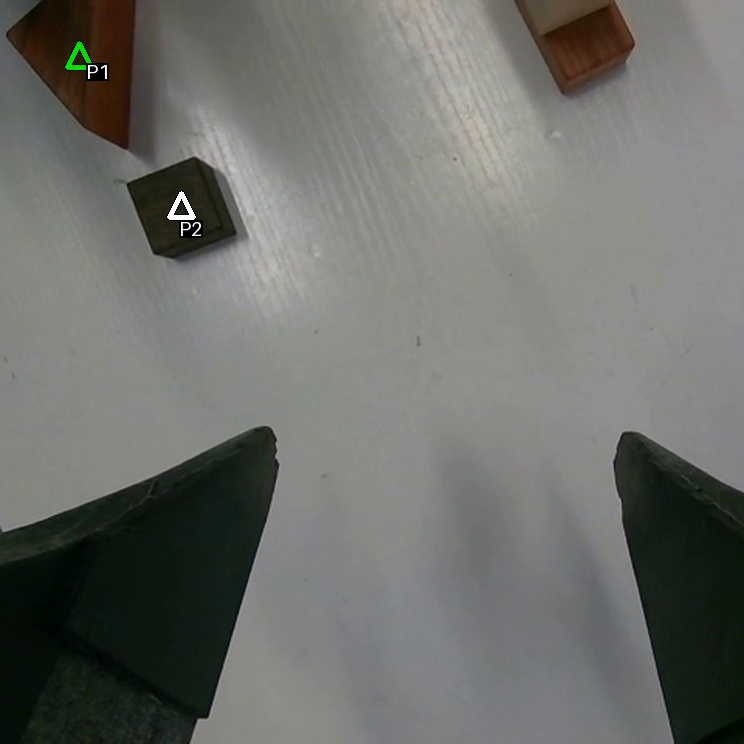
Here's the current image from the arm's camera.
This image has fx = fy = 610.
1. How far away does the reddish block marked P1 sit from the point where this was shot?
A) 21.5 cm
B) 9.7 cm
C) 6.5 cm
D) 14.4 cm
A
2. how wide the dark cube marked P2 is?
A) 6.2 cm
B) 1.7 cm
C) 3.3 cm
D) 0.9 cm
C
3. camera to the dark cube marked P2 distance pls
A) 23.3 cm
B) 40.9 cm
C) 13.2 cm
A
